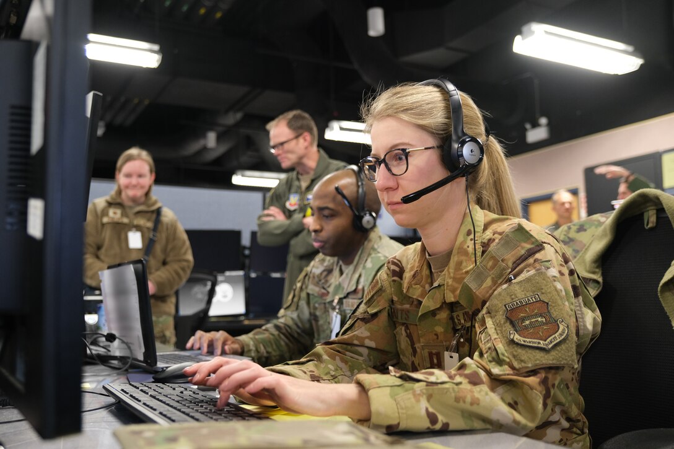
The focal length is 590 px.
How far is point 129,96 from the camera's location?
6.84 m

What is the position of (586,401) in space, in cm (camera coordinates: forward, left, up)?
(118, -50, -35)

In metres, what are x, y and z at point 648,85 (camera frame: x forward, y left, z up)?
(5.60, -2.96, 1.32)

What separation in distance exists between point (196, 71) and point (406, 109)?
18.7 feet

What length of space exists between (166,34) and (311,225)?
16.2 ft

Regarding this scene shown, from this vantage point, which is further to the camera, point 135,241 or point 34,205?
point 135,241

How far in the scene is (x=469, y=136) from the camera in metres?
1.09

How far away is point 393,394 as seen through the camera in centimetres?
75

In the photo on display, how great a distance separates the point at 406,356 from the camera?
3.68 feet

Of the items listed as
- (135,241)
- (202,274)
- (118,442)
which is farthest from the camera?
(202,274)

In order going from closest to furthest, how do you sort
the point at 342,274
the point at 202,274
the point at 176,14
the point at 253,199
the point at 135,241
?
the point at 342,274 → the point at 135,241 → the point at 202,274 → the point at 176,14 → the point at 253,199

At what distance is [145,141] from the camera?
29.6 ft

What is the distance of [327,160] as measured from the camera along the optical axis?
318 centimetres

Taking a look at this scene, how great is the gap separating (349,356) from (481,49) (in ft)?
20.7

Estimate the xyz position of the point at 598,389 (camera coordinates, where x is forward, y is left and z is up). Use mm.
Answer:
(1157, -512, -323)

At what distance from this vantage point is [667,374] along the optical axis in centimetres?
104

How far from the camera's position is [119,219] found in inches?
118

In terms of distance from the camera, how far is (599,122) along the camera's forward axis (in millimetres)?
6078

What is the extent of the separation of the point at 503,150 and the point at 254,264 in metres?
4.27

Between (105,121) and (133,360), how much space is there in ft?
25.5

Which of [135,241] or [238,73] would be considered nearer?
[135,241]

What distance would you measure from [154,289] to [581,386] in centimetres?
209

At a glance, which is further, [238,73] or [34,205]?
[238,73]
